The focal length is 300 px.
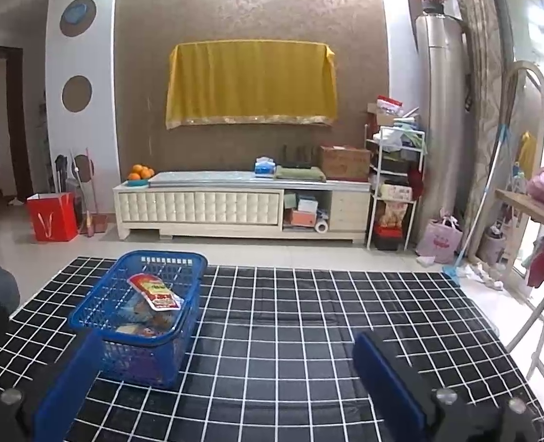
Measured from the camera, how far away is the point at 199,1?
175.0 cm

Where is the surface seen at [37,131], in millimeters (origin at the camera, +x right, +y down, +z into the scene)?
(-2742, -1162, 2664)

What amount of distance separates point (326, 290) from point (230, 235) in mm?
1334

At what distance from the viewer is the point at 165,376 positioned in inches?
15.02

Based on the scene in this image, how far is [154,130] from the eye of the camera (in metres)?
2.070

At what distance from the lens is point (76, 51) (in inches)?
69.07

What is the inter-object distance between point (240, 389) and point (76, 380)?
0.402m

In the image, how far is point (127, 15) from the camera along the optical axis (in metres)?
1.735

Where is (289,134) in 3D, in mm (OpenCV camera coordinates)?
(138, -628, 2113)

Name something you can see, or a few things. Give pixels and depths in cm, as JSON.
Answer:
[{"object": "blue plastic basket", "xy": [90, 312], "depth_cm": 40.6}, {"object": "black checked table", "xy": [300, 354], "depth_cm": 50.2}]

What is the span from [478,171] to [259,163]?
157.4 cm

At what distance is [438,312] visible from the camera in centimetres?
62.3

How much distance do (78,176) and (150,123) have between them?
0.747m

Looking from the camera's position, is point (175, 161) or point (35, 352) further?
point (175, 161)

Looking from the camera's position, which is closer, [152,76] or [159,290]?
[159,290]

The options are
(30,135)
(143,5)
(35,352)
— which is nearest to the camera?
(35,352)

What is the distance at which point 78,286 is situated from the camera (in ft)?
2.107

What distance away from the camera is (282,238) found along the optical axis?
82.04 inches
